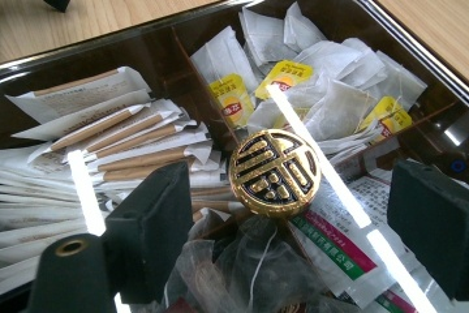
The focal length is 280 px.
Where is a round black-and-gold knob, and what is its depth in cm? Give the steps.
Location: (274, 164)
Edges: (243, 142), (307, 205)
Span in pixels = √((307 − 243)² + (205 − 142)²) = 90 px
Real span ≈ 3.3 cm
Distance from the camera = focal length × real span ÷ span in pixels = 280 × 3.3 ÷ 90 = 10.3 cm
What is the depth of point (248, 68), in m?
0.176
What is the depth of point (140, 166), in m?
0.143
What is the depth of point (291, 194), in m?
0.098
